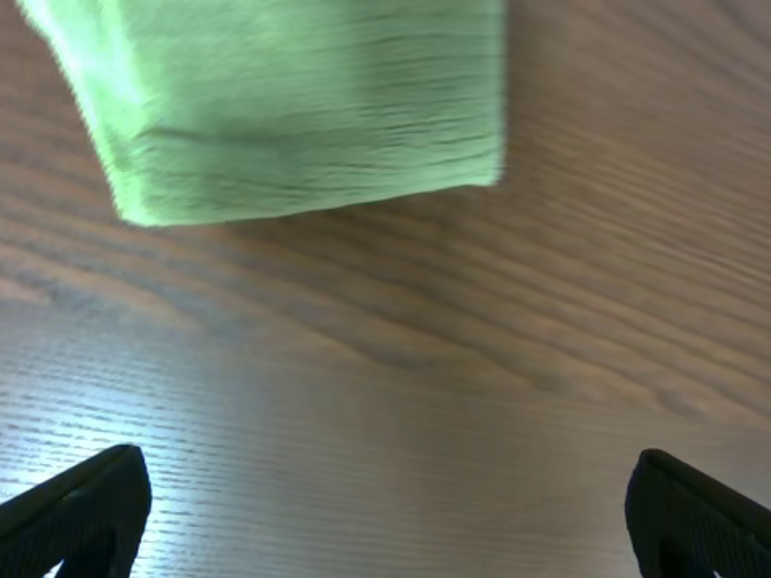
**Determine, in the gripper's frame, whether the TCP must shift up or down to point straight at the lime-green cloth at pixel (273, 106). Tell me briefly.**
The gripper should go up.

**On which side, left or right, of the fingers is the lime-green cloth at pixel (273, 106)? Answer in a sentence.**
Relative to my fingers, the lime-green cloth at pixel (273, 106) is on my left.

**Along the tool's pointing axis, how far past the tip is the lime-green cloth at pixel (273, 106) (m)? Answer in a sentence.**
Depth-wise, along the approach, the lime-green cloth at pixel (273, 106) lies in front of the fingers by 0.130 m.

